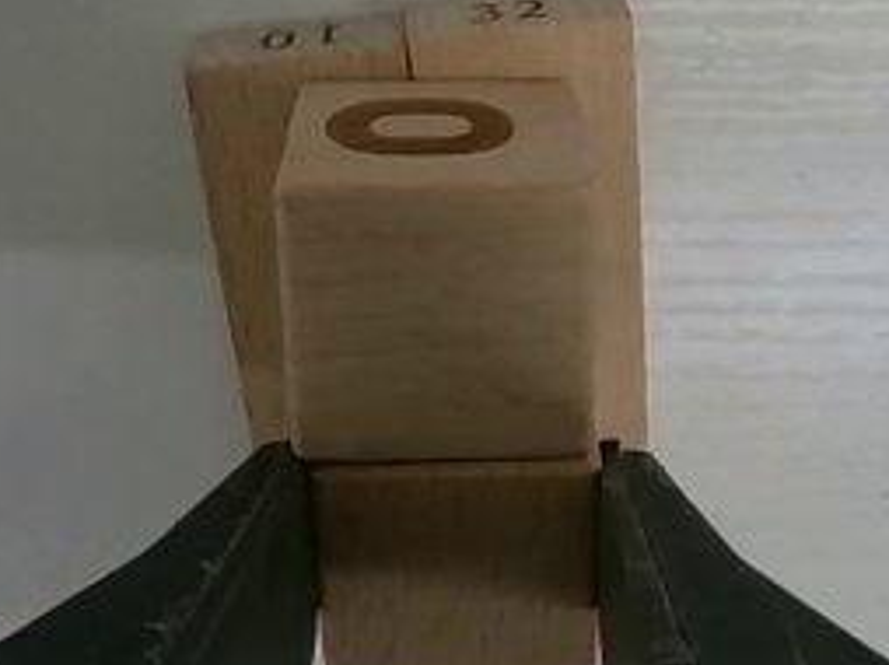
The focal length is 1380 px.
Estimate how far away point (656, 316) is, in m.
0.180
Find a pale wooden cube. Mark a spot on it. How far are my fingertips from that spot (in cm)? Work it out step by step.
Where the fingertips would meet: at (455, 477), depth ≈ 14.9 cm
Pale wooden cube: at (439, 201), depth ≈ 11.9 cm
Forward = object depth - fingertip depth = 11.9 - 14.9 = -3.0 cm
Right of the fingertips ≈ 0.0 cm
Down from the fingertips ≈ -2.8 cm
Straight-line distance = √(forward² + right² + down²) = √((-3.0)² + 0.0² + (-2.8)²) = 4.1 cm
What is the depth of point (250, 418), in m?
0.171
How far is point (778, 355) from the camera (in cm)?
18.4
